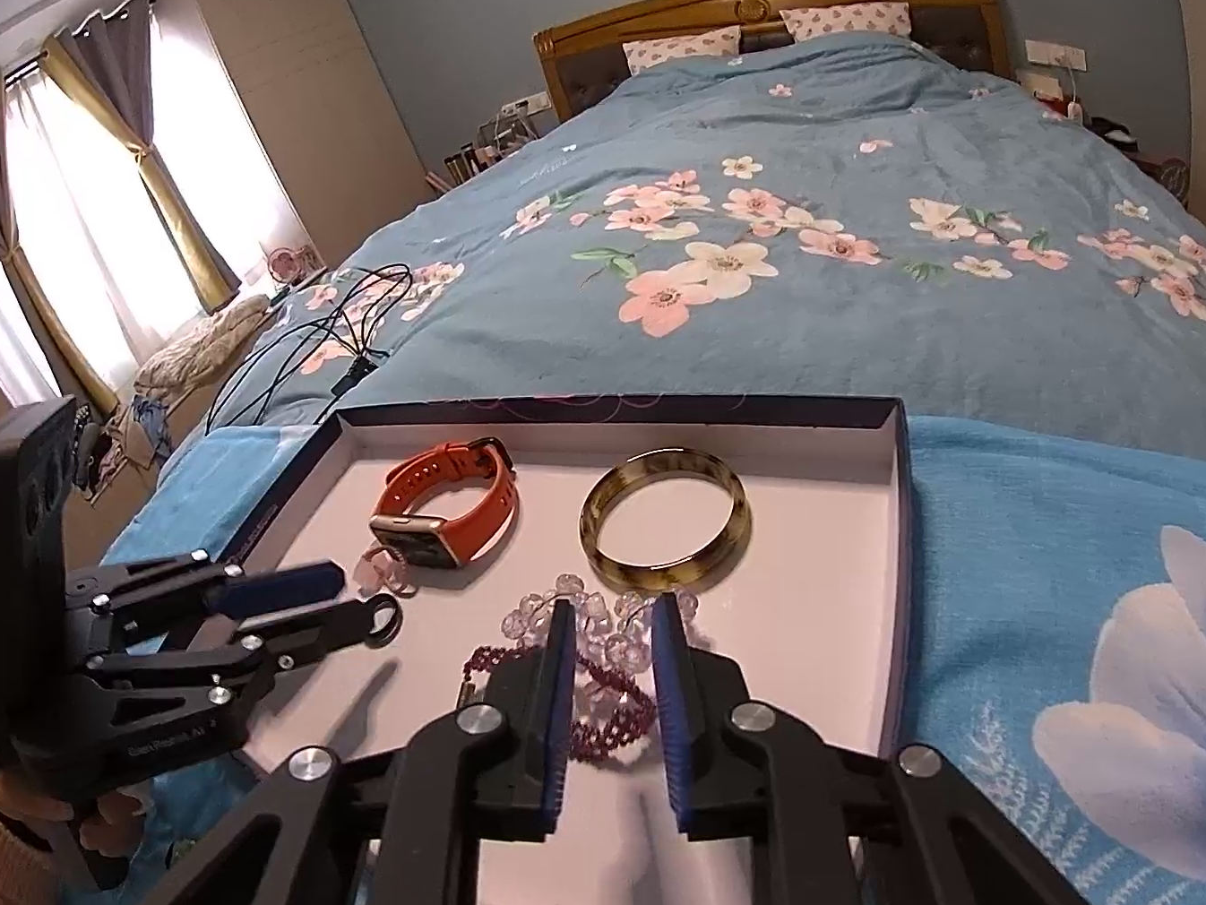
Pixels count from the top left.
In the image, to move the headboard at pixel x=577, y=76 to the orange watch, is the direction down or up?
Down.
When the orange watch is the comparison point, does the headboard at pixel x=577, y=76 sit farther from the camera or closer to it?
Farther.
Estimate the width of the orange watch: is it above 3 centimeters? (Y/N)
Y.
